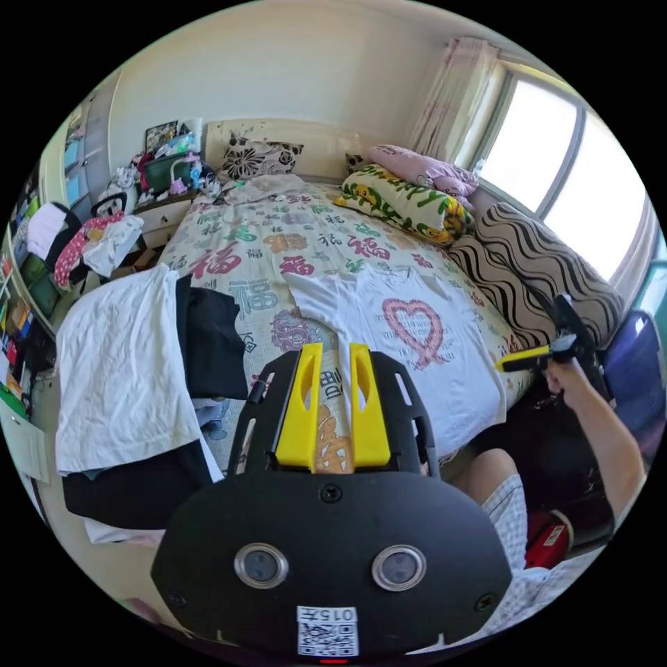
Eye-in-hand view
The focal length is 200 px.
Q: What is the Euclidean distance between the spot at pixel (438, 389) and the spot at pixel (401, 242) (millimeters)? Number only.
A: 950
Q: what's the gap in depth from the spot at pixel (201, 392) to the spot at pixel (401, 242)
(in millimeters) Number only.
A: 855
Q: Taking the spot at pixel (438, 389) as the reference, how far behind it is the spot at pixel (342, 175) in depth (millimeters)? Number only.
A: 1068
